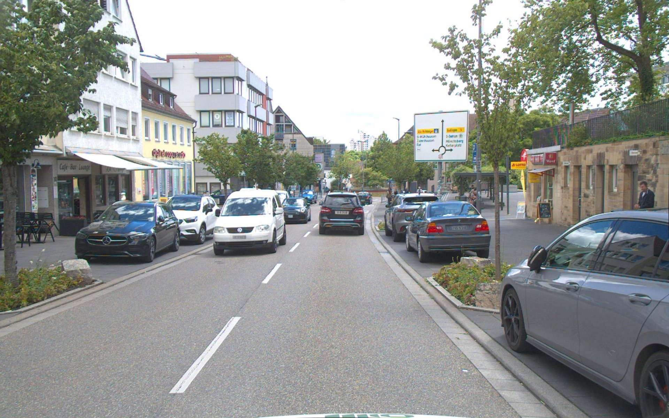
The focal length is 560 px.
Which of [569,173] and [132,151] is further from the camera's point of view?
[132,151]

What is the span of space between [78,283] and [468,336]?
23.9 ft

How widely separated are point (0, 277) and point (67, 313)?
4.00 m

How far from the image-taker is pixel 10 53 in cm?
855

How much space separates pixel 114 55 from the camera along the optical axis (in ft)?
34.4

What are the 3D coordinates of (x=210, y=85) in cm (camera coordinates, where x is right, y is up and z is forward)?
(-1490, 1325, 6486)

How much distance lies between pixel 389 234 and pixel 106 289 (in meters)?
14.2

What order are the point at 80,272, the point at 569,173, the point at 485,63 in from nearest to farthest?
the point at 485,63 → the point at 80,272 → the point at 569,173

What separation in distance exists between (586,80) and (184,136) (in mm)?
35810

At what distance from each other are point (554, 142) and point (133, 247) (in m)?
20.7

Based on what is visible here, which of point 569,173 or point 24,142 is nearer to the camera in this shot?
point 24,142

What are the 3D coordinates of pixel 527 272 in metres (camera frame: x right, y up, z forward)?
(1.90, -0.65, 5.70)

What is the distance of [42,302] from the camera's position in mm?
8808

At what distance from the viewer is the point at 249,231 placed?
1595cm

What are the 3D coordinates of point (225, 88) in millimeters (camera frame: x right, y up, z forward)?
(-13165, 12791, 64817)

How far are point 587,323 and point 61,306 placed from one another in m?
7.58

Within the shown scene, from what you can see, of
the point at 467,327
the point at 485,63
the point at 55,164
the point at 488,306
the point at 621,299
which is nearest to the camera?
the point at 621,299

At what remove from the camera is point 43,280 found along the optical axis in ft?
31.4

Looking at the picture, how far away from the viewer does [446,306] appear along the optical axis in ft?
27.9

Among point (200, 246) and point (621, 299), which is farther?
point (200, 246)

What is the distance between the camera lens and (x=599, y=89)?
1094 inches

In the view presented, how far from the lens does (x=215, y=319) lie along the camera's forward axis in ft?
23.9

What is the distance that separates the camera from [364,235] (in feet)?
76.8
